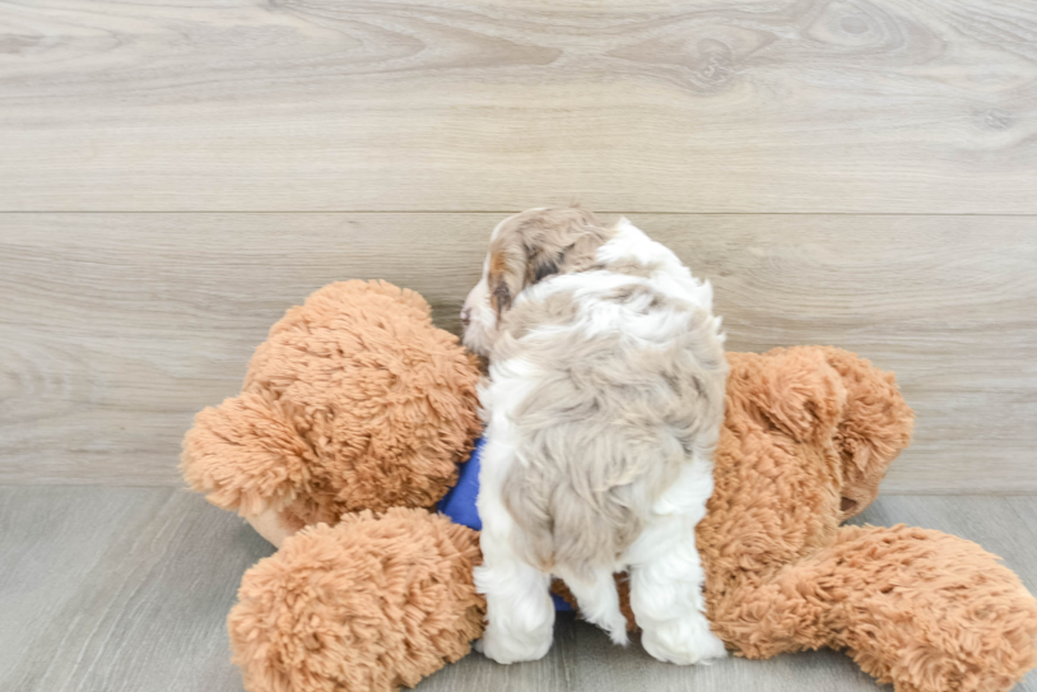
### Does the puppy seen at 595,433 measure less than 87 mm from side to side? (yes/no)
no

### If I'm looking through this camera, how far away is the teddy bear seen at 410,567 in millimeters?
approximately 598 mm

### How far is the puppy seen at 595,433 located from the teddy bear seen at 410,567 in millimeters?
approximately 134 mm

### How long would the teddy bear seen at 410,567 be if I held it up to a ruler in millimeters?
approximately 483 mm

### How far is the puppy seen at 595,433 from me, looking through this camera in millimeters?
approximately 547 mm

